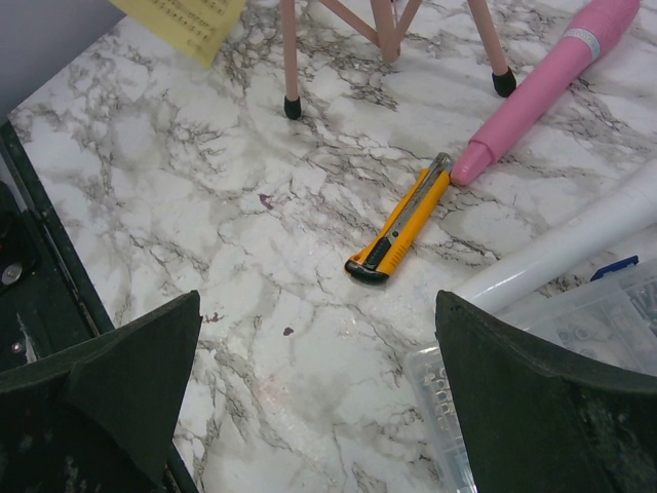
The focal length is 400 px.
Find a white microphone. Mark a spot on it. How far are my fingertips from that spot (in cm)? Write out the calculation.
Where the fingertips would meet: at (315, 302), depth ~ 14.9 cm
White microphone: at (628, 210), depth ~ 28.7 cm
Forward = object depth - fingertip depth = 28.7 - 14.9 = 13.8 cm
Right of the fingertips ~ 22.0 cm
Down from the fingertips ~ -4.8 cm
Total distance = sqrt(forward**2 + right**2 + down**2) = sqrt(13.8**2 + 22.0**2 + (-4.8)**2) = 26.4 cm
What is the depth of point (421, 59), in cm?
45.1
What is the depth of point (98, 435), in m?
0.084
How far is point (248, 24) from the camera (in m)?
0.574
